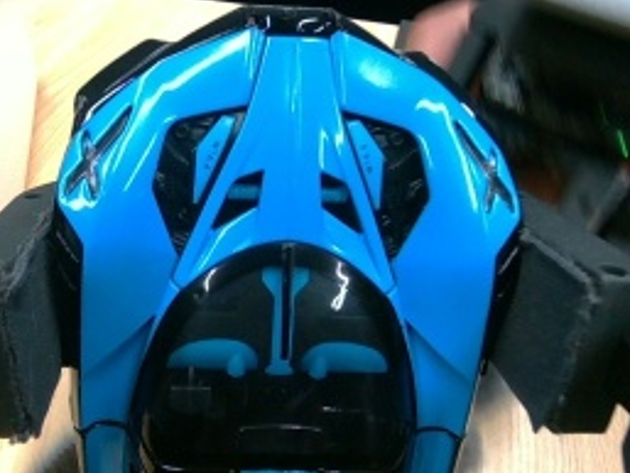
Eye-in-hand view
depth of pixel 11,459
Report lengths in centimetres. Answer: 19.0 centimetres
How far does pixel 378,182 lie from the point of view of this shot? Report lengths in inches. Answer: 3.1 inches
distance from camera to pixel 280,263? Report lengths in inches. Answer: 3.0 inches
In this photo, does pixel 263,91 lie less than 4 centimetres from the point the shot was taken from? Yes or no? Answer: No
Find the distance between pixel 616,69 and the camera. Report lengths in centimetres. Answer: 14.5 centimetres
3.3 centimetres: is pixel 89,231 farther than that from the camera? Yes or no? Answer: Yes
